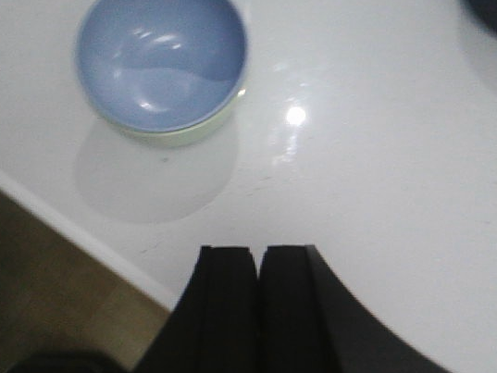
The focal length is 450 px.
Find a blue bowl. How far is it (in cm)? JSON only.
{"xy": [161, 57], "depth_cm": 41.5}
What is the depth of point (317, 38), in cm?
46.1
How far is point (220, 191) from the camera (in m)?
0.384
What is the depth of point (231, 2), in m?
0.371
